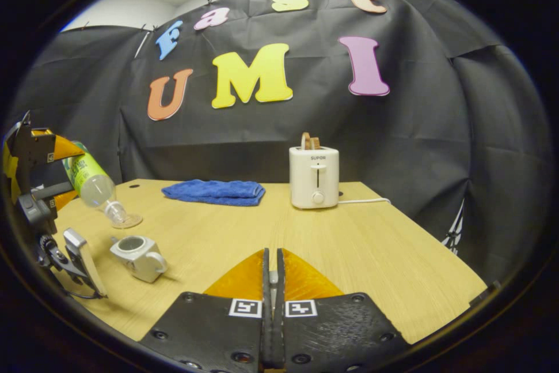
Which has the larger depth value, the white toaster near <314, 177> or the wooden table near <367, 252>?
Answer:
The white toaster is the farther one.
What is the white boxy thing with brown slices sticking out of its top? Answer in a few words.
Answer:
A toaster with bread in it.
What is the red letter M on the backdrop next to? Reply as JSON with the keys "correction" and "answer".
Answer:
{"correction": "The letter M is yellow, not red.", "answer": "It is next to an orange letter U."}
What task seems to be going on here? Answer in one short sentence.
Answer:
A gripper on the left seems to be pouring from a green-labelled bottle over the table.
